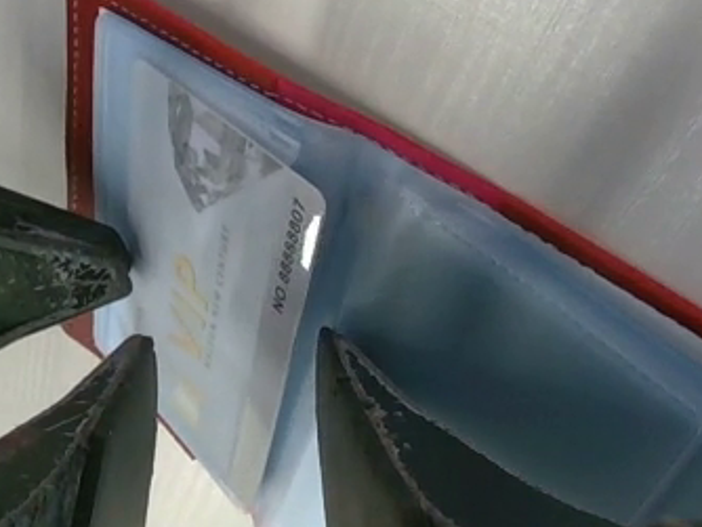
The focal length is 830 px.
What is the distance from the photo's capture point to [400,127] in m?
0.135

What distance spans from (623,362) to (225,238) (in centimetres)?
7.8

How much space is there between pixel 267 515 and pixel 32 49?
12.6cm

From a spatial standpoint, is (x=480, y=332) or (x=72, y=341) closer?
(x=480, y=332)

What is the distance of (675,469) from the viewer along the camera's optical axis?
0.117 meters

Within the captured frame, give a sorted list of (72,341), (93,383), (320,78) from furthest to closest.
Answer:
(72,341), (320,78), (93,383)

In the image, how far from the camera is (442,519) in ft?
0.238

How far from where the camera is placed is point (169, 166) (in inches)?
6.47

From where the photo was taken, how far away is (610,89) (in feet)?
0.369

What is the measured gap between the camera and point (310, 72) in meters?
0.144

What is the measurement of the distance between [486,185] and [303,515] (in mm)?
85

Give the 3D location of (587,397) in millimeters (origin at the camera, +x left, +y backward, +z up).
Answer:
(-33, -122, -19)

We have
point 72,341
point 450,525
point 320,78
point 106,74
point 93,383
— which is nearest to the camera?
point 450,525

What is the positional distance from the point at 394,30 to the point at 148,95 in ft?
0.186

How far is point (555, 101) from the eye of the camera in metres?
0.118

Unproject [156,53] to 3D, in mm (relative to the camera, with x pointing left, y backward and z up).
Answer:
(38, -155, 41)

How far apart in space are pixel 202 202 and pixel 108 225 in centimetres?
3.2

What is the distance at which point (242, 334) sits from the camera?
0.549ft

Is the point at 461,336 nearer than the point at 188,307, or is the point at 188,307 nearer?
the point at 461,336

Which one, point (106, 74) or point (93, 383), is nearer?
point (93, 383)

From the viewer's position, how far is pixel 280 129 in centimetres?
14.3

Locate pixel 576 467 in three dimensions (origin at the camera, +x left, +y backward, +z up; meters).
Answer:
(-0.033, -0.127, -0.030)

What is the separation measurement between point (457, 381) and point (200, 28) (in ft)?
0.269
